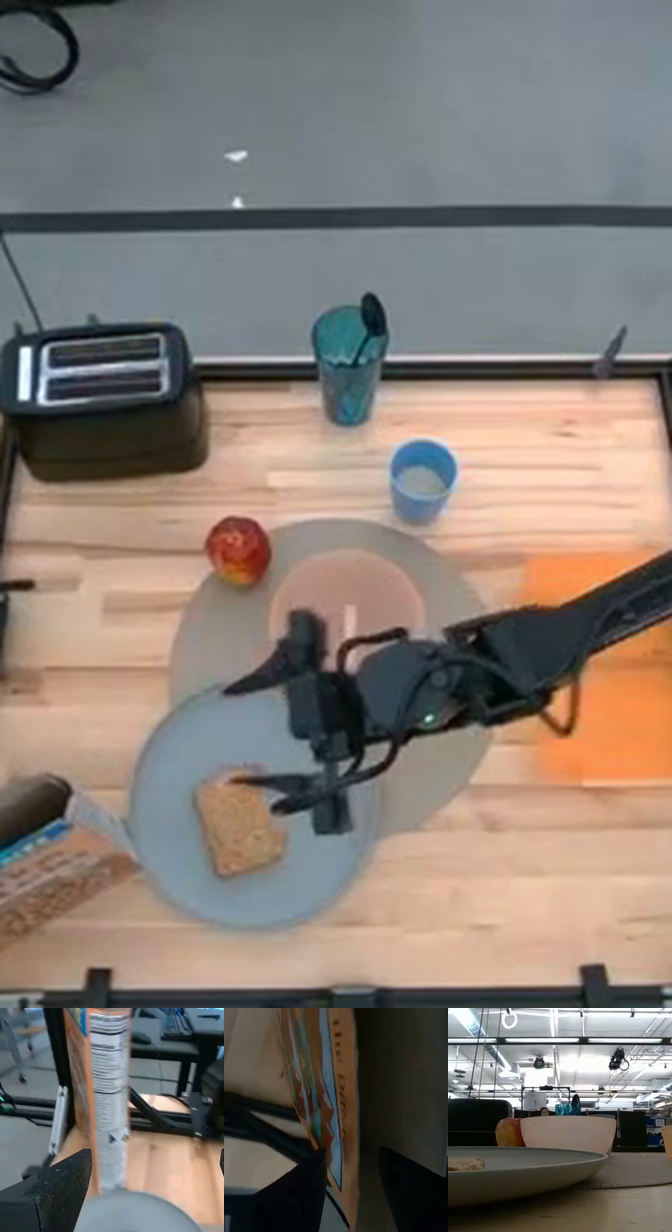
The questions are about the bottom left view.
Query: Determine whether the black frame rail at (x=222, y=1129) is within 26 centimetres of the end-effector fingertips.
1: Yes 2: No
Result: 2: No
